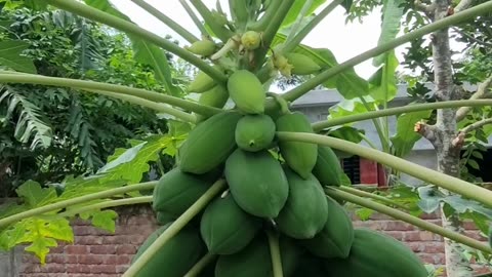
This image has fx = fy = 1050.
### open gripper how much for the unripe papaya at pixel 302,207? In m, please. Return JSON.
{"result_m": 0.10}

### Quick one: depth of the unripe papaya at pixel 302,207? In m, please. Return JSON.
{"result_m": 2.38}

### How far does the green stem at pixel 151,105 lie from the point of view of this shot? In m, please. Return JSON.
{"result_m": 2.77}

